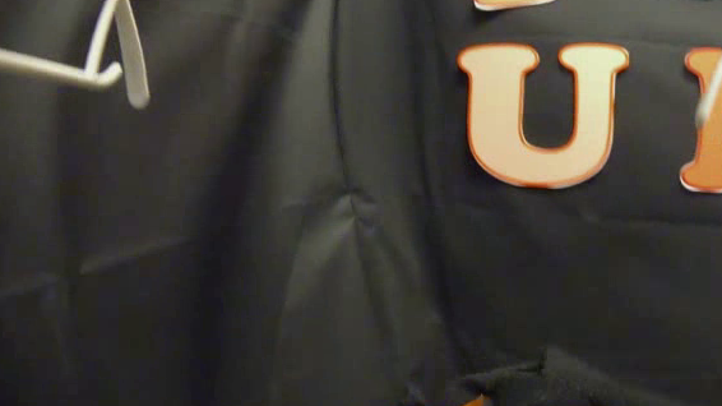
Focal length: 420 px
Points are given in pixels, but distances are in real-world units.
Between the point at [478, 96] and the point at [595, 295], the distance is 19.4 inches.
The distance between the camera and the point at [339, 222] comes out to 34.7 inches.
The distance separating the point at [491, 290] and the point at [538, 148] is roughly 13.3 inches.
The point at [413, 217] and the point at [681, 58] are 26.2 inches apart.
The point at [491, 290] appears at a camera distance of 30.6 inches.
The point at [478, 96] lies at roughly 29.1 inches from the camera.
